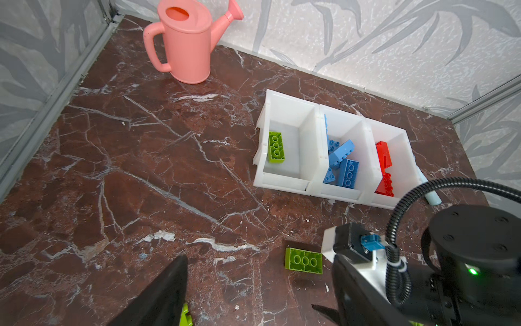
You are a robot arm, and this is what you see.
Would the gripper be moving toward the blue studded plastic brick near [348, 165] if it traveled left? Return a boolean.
false
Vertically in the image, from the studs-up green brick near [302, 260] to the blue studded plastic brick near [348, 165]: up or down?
up
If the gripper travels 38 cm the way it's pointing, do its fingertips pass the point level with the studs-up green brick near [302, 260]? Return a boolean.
true
